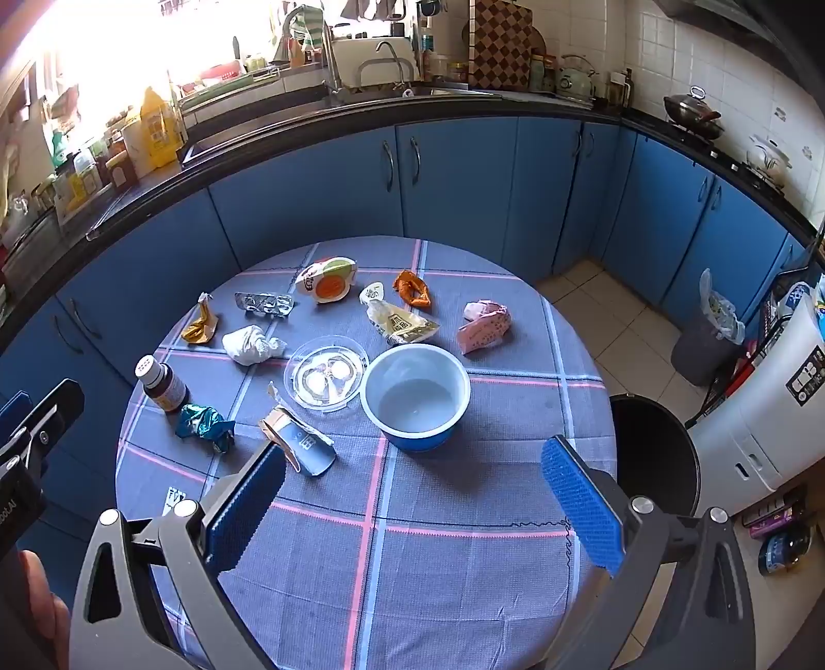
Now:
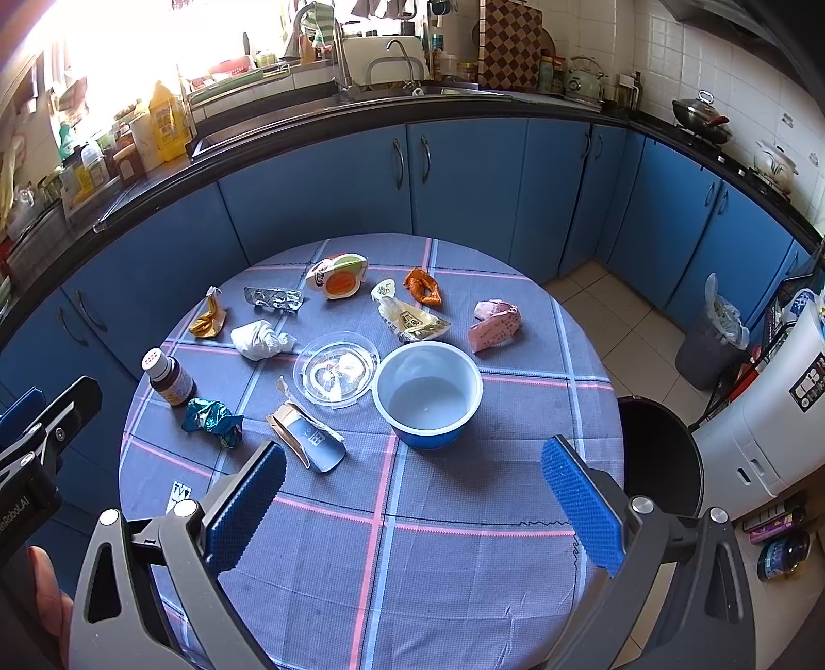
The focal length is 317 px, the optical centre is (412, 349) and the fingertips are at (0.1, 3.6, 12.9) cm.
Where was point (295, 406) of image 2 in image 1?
[286, 410]
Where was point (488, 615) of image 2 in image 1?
[481, 617]
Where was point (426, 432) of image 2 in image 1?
[414, 435]
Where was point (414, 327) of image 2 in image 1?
[402, 329]
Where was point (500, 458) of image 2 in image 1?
[490, 460]
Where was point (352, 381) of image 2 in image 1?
[342, 385]
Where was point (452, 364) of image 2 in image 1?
[440, 366]
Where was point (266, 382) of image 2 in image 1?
[257, 387]
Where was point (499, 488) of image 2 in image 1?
[489, 489]
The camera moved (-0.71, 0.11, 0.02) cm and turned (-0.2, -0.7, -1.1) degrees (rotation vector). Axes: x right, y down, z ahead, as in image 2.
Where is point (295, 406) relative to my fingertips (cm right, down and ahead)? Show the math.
Same point in image 1: (286, 410)
Lens distortion: small
With the camera's turn undone = (286, 410) rotated by (0.2, 0.7, 1.1) degrees = (289, 406)
Disparity in x = 289 - 295 = -6 px, too small to triangulate
Depth: about 26.4 cm
Right of the camera: about -10.3 cm
Down from the camera: about 5.0 cm
Offset = (right, down, depth) - fingertips = (-10.3, 5.0, 26.4) - (0.1, 3.6, 12.9) = (-10.4, 1.4, 13.5) cm
Between the fingers? no
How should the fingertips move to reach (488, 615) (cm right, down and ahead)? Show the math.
Same point in image 1: (481, 617)
Lens distortion: too large to triangulate
Depth: about 16.9 cm
Right of the camera: about 5.7 cm
Down from the camera: about 19.8 cm
Offset = (right, down, depth) - fingertips = (5.7, 19.8, 16.9) - (0.1, 3.6, 12.9) = (5.6, 16.2, 4.0) cm
Between the fingers? no
